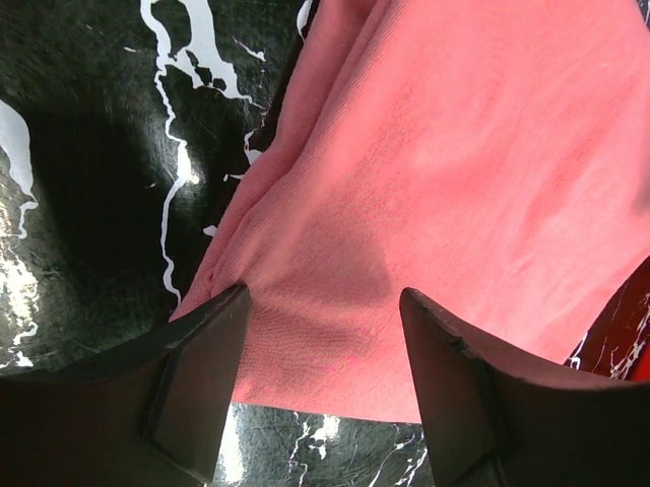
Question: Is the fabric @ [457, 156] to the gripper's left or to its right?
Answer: Right

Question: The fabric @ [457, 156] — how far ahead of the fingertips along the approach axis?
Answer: Approx. 4.4 centimetres

